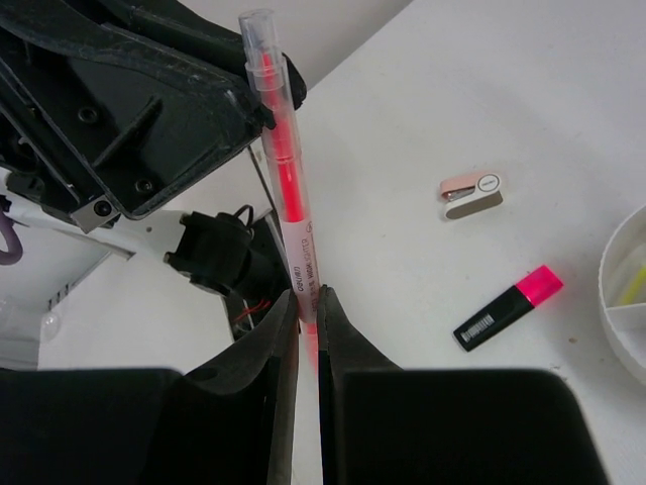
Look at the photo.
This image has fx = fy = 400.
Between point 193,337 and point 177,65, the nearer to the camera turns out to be point 177,65.
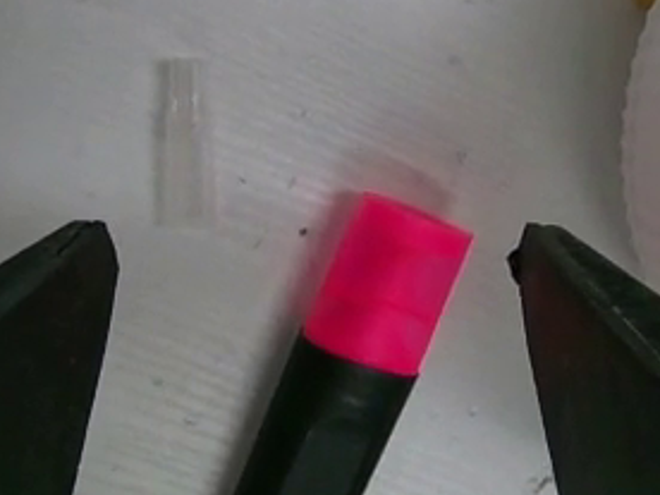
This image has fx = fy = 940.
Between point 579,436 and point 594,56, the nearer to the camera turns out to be point 579,436.
